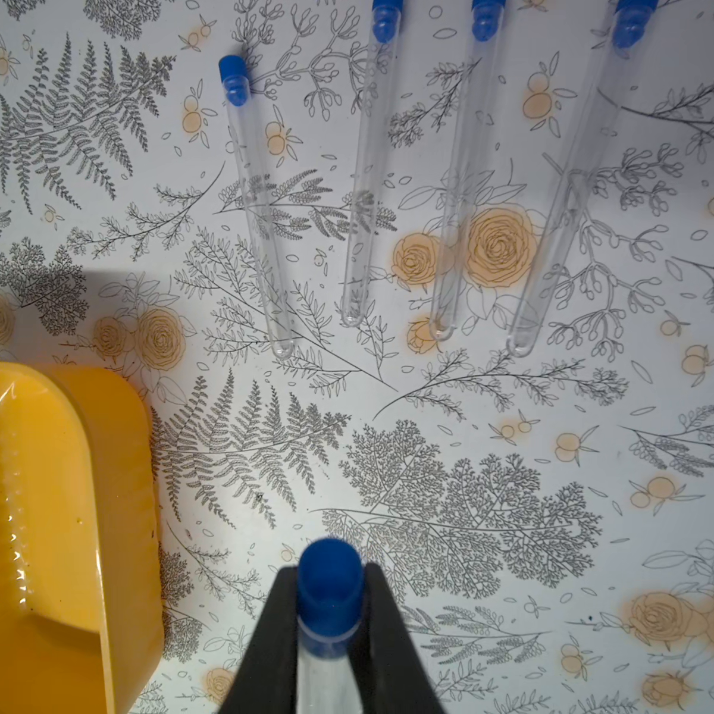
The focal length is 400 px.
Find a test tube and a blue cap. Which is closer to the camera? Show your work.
Test tube: at (232, 68), depth ≈ 22.2 cm
Blue cap: at (332, 576), depth ≈ 8.3 cm
Comparison: 8.3 < 22.2
Answer: blue cap
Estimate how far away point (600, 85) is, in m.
0.192
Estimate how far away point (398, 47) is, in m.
0.212
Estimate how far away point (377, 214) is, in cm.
22.5
